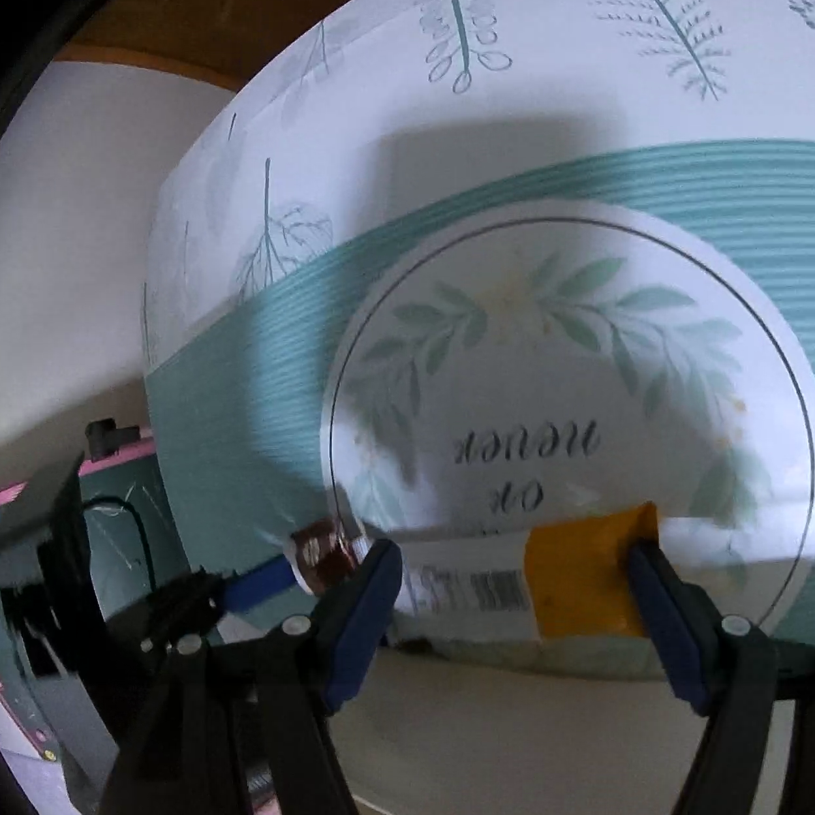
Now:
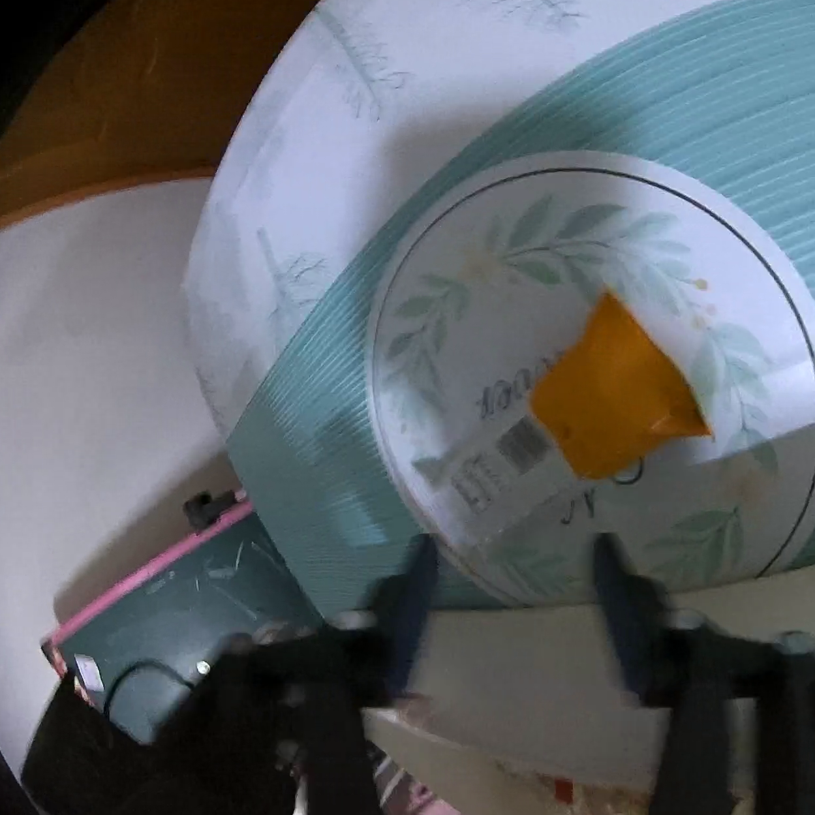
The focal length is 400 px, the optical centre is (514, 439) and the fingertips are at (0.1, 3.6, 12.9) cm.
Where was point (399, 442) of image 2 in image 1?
[347, 453]
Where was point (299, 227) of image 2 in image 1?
[314, 173]
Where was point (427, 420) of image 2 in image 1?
[389, 442]
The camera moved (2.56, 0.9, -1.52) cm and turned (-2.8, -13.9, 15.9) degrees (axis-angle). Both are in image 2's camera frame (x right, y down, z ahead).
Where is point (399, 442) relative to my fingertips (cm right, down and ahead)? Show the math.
Match in image 1: (347, 453)
Lens distortion: too large to triangulate
Depth by eye: about 17.3 cm
Right of the camera = (x - centre x) * depth / focal length = (399 - 514) * 17.3 / 400 = -5.0 cm
Down from the camera = (y - centre y) * depth / focal length = (442 - 439) * 17.3 / 400 = 0.1 cm
Offset = (right, down, depth) - fingertips = (-5.0, 0.1, 17.3) - (0.1, 3.6, 12.9) = (-5.1, -3.5, 4.4) cm
Between the fingers? no
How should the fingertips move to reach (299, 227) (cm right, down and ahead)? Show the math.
Match in image 1: (314, 173)
Lens distortion: too large to triangulate
Depth by eye: about 15.8 cm
Right of the camera: about -10.8 cm
Down from the camera: about -10.6 cm
Offset = (right, down, depth) - fingertips = (-10.8, -10.6, 15.8) - (0.1, 3.6, 12.9) = (-10.9, -14.2, 2.9) cm
Between the fingers? no
